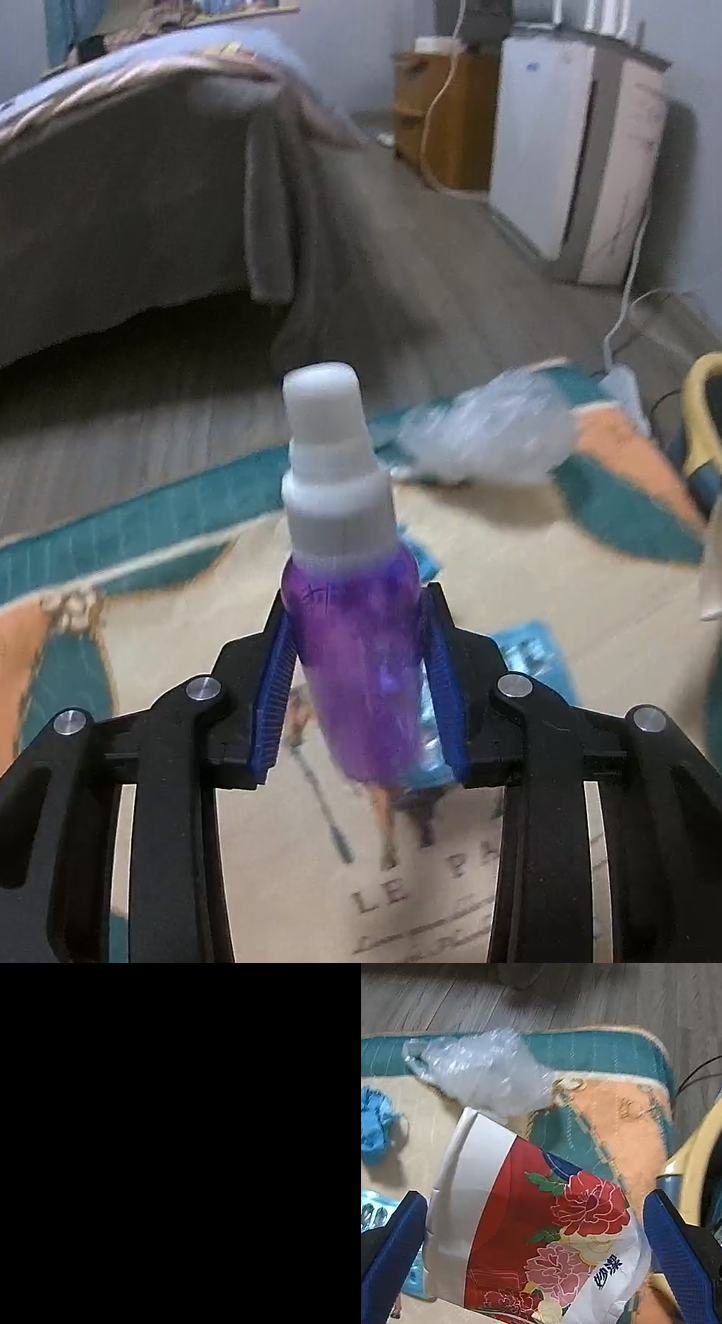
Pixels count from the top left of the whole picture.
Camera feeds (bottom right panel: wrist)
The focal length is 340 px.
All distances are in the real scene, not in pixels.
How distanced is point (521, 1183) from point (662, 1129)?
0.634ft

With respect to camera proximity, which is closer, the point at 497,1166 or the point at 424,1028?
the point at 497,1166

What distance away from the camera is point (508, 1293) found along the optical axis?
121 mm

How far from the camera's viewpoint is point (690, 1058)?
561 mm

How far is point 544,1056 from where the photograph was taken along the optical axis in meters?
0.28

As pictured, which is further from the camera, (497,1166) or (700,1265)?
(497,1166)

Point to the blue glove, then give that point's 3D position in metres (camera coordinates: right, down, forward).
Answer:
[368,1129], at (-0.131, -0.009, 0.232)

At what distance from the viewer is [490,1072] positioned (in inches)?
8.77

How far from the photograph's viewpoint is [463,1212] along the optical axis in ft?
0.35

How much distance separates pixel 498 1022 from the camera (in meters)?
0.60

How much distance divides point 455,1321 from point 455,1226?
0.495 ft

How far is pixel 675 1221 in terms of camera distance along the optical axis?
0.09 m

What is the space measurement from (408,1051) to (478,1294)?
0.23 meters

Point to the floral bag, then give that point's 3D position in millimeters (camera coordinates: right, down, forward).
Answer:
(540, 1230), at (0, 28, 108)

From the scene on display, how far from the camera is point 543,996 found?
62.4 centimetres

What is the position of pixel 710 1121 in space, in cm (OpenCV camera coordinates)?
(12.0, -1.4, 21.8)

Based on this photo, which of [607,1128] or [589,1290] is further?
[607,1128]

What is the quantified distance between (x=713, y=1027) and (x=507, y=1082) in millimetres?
552

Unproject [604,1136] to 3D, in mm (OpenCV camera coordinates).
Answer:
(49, -5, 256)
